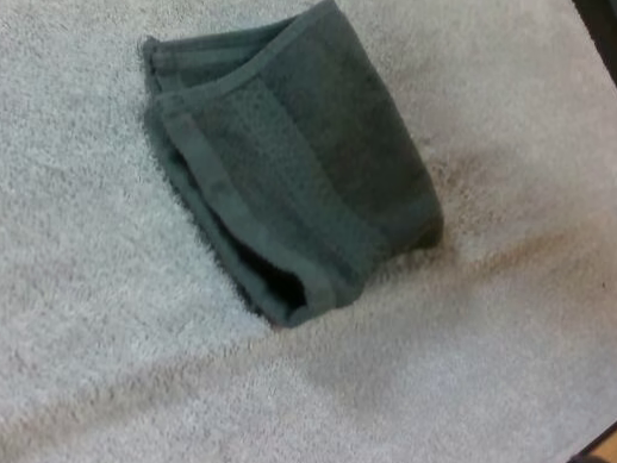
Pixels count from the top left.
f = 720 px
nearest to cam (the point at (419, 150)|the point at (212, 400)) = point at (212, 400)
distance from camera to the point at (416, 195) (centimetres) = 41.4
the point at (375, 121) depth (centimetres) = 40.6
